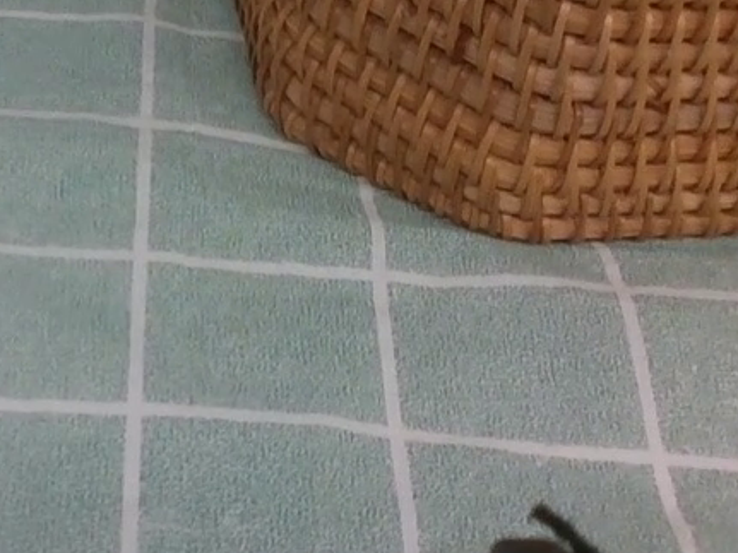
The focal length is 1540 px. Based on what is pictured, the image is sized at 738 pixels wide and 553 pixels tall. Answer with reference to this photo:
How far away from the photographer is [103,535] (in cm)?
25.7

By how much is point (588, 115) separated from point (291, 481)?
3.63 inches

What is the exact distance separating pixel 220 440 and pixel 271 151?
80 millimetres

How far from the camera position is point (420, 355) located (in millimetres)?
300

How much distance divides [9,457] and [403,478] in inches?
2.74

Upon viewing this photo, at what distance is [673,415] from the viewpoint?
0.302 meters

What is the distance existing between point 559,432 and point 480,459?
17mm

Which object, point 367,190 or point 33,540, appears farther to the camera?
point 367,190

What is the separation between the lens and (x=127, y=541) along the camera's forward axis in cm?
25.7

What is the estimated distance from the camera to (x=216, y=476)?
0.270 m

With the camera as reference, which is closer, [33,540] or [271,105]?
[33,540]

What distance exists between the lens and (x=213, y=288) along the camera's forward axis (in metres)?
0.301

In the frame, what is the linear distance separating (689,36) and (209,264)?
9.9cm

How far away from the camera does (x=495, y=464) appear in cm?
28.5

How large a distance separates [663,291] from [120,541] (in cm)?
12.8

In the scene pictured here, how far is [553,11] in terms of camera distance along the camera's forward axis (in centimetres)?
29.0

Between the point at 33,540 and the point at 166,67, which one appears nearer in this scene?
the point at 33,540

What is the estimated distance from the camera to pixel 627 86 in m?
0.303

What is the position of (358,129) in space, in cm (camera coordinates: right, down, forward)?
(-0.2, -3.1, 32.5)

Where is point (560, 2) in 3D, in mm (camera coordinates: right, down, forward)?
(34, -50, 289)

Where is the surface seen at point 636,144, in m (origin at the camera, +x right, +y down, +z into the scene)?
(0.051, -0.026, 0.313)
